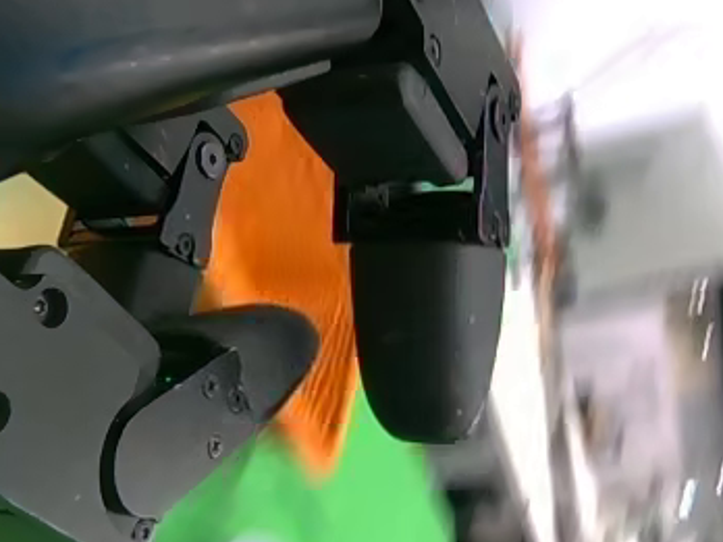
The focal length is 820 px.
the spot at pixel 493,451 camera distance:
1.39m
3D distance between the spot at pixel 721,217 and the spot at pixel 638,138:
0.31m
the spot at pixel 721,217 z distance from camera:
1.52m
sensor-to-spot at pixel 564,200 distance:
1.69m
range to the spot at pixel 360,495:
0.73m
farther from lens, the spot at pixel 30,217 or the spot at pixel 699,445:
the spot at pixel 699,445
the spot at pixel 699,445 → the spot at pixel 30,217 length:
4.87m
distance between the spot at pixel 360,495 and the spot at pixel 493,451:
0.70m
